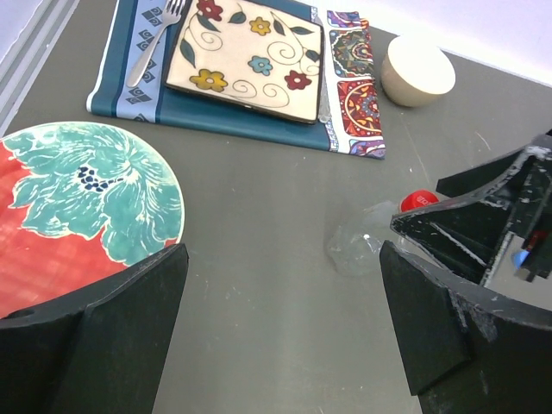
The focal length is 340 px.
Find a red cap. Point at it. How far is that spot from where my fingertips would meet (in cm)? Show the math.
Where the fingertips would meet: pixel (282, 251), depth ~ 14.9 cm
Red cap: pixel (423, 197), depth ~ 28.0 cm
Ahead = object depth - fingertip depth = 28.0 - 14.9 = 13.1 cm
Right of the fingertips ~ 11.8 cm
Down from the fingertips ~ -2.7 cm
Distance = sqrt(ahead**2 + right**2 + down**2) = sqrt(13.1**2 + 11.8**2 + (-2.7)**2) = 17.8 cm
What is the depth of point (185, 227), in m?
0.381
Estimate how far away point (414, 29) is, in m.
0.649
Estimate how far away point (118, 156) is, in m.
0.376
